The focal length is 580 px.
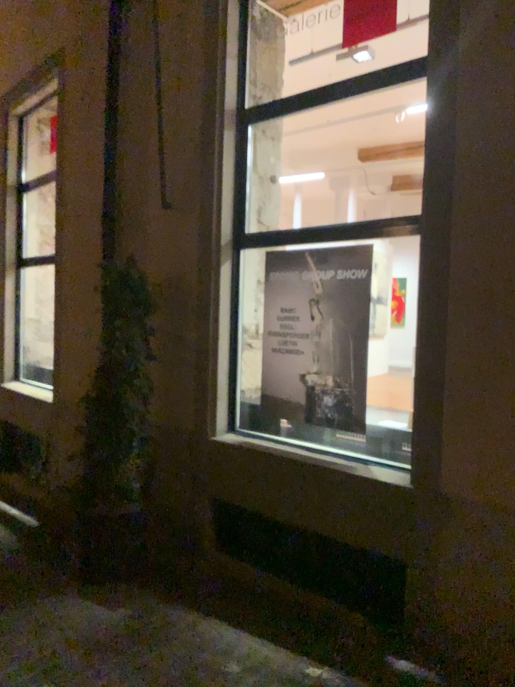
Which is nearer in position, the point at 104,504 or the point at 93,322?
the point at 104,504

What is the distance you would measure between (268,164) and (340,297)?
1.50 metres

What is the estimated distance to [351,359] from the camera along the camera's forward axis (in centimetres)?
346

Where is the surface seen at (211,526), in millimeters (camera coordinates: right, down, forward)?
(-313, 1336, 4059)

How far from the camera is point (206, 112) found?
159 inches

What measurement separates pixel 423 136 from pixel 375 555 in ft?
7.48

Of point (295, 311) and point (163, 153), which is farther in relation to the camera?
point (163, 153)

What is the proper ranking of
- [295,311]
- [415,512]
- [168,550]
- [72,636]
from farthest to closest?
[168,550], [295,311], [72,636], [415,512]

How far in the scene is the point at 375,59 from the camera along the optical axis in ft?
12.2

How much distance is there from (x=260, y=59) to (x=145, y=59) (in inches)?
36.4

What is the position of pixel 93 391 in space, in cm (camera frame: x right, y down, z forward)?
(-113, 39, 401)

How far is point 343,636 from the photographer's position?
3.04 meters

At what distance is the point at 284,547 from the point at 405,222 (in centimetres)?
217

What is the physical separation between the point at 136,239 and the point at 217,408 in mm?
1510

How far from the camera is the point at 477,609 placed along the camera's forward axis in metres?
2.71

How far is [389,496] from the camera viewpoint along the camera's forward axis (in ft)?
9.98

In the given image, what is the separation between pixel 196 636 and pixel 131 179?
3301 millimetres

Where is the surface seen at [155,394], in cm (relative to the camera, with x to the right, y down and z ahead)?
(-75, 43, 427)

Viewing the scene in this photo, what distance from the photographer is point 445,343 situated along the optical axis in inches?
111

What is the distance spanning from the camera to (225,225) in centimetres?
394

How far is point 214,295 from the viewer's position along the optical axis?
398 cm

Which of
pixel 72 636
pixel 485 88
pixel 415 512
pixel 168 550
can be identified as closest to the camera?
pixel 485 88
